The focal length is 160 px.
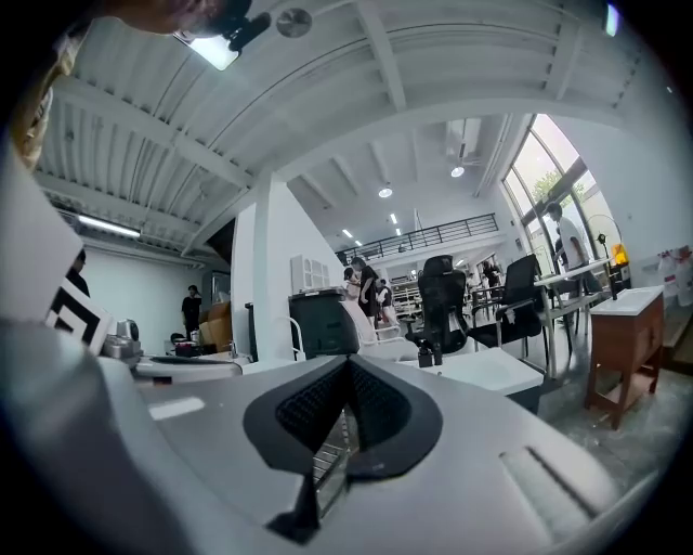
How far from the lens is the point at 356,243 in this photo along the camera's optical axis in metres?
7.026

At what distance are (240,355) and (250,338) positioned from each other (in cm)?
46.9

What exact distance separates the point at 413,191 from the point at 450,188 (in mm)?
1537

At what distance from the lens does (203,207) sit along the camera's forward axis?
202.0cm

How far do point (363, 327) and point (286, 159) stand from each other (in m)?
1.848

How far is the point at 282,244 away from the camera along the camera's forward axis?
5.036 feet

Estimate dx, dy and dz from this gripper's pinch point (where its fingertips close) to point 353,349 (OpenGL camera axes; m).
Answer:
(0.064, -0.611, -1.274)

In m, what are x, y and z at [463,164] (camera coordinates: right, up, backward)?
(3.931, 3.742, -4.153)

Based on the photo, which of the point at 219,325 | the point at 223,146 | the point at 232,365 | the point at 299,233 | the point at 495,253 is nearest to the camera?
the point at 232,365

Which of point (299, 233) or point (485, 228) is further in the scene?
point (485, 228)

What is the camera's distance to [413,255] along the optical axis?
19.528 feet

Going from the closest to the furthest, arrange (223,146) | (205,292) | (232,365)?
(232,365), (223,146), (205,292)

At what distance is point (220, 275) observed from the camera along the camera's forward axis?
2468 mm

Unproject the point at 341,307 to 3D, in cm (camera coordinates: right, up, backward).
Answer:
(-5.0, -28.8, -144.7)

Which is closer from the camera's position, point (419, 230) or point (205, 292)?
point (205, 292)

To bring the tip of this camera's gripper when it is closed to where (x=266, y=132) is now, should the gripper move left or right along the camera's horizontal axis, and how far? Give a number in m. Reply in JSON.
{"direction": "left", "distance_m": 0.825}

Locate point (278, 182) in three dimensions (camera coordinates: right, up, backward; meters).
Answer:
(-0.768, 1.042, -1.609)

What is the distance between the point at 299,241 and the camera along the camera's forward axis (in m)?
3.311

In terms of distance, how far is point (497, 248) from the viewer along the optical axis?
4616 mm

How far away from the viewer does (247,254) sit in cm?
207.2

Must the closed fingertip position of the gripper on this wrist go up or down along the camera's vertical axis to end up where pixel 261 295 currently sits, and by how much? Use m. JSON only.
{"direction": "down", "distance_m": 0.116}

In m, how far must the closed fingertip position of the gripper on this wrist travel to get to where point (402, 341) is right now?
1.070

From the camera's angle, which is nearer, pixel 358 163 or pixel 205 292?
pixel 205 292

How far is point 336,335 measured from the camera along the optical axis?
4.472ft

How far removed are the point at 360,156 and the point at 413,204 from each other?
9.182ft

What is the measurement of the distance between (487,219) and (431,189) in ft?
7.978

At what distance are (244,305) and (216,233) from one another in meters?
1.688
